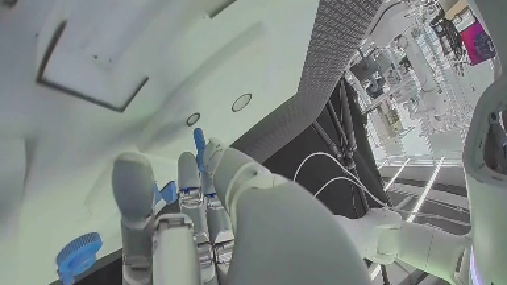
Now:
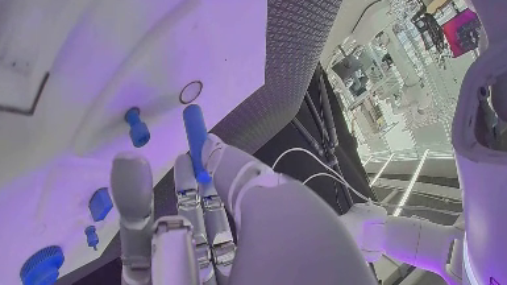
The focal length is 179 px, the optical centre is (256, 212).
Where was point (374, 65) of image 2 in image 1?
[392, 68]
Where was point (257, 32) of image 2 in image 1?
[300, 52]
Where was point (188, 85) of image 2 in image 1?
[241, 96]
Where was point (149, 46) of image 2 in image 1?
[220, 64]
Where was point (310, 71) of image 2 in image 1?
[337, 78]
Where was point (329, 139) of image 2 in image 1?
[348, 142]
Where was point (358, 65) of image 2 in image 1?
[376, 67]
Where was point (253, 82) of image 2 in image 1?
[288, 93]
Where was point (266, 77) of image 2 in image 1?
[299, 86]
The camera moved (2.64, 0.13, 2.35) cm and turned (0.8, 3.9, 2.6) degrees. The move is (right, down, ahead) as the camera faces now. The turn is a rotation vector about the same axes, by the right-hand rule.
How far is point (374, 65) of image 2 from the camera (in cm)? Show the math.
In image 1: (392, 68)
Lens distortion: too large to triangulate
Estimated depth: about 206.5 cm
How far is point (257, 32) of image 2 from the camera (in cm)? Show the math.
In image 1: (300, 52)
Lens distortion: too large to triangulate
Estimated depth: about 12.5 cm
